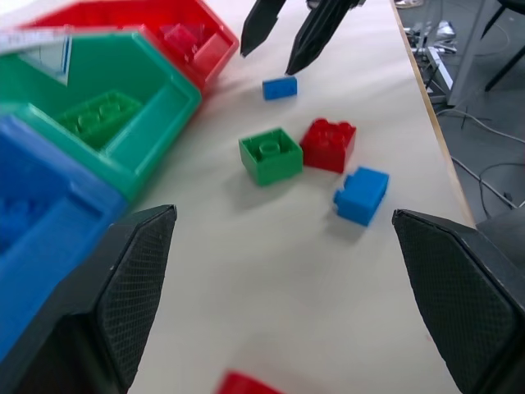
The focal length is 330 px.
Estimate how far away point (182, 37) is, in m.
0.271
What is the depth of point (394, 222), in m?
0.106
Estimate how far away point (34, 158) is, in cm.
15.4
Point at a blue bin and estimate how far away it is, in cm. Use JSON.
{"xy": [57, 208], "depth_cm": 15.2}
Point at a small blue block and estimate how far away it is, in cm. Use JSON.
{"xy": [358, 200], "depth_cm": 18.1}
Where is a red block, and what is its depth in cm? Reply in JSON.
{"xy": [326, 144], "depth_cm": 21.2}
